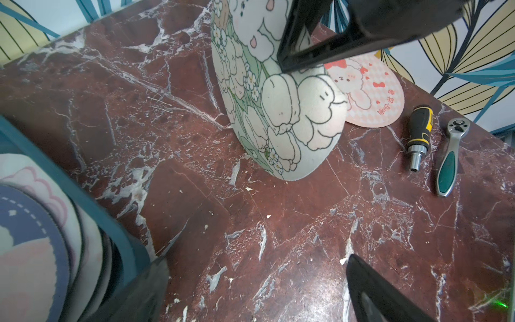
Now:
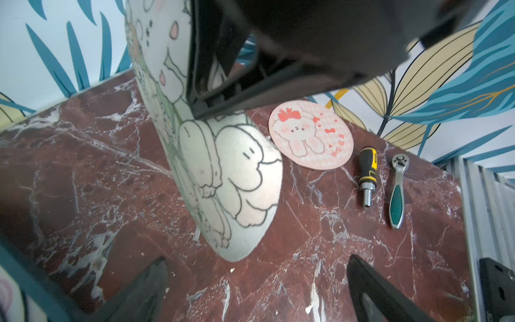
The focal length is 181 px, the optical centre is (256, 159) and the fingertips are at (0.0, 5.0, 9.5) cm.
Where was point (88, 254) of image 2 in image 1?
[129, 185]
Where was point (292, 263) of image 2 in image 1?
[329, 217]
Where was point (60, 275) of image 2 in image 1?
[105, 201]
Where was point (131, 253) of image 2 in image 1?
[170, 189]
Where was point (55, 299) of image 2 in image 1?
[110, 219]
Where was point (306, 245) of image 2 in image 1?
[344, 203]
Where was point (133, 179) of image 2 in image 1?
[166, 117]
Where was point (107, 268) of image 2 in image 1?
[148, 200]
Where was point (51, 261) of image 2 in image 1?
[95, 187]
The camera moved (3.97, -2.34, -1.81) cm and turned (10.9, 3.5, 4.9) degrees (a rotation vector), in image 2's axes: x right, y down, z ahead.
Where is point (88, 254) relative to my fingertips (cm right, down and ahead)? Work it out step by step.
Same point in image 1: (129, 185)
Lens distortion: small
Corrected for the turn = (129, 185) rotated by (-10.9, -3.5, -4.9) degrees = (109, 236)
Shift in x = 109 - 88 = 21 px
Pixels from centre = 109 - 256 = -147 px
Depth = (focal length * move right - pixels from centre * move ahead) / shift = (181 * 3.97 - (-147) * (-1.81)) / 21 = (718.57 - 266.07) / 21 = 452.5 / 21 = 21.5 cm
Right of the camera ~ -20.1 cm
Down from the camera ~ 10.7 cm
Offset = (right, down, depth) - fingertips = (-20.1, 10.7, 21.5) - (0.0, 5.0, 9.5) = (-20.1, 5.7, 12.0) cm
Is that point where the fingertips would close? no
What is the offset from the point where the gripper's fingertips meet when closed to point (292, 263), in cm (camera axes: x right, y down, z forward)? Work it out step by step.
Same point in image 1: (329, 217)
Lens distortion: small
Corrected for the turn = (329, 217) rotated by (-10.9, -3.5, -4.9) degrees = (328, 249)
Shift in x = 328 - 292 = 36 px
Pixels from centre = 328 - 256 = 72 px
Depth = (focal length * move right - pixels from centre * move ahead) / shift = (181 * 3.97 - 72 * (-1.81)) / 36 = (718.57 - (-130.32)) / 36 = 848.89 / 36 = 23.6 cm
Right of the camera ~ 4.7 cm
Down from the camera ~ 12.7 cm
Offset = (right, down, depth) - fingertips = (4.7, 12.7, 23.6) - (0.0, 5.0, 9.5) = (4.7, 7.7, 14.1) cm
Is that point where the fingertips would close? no
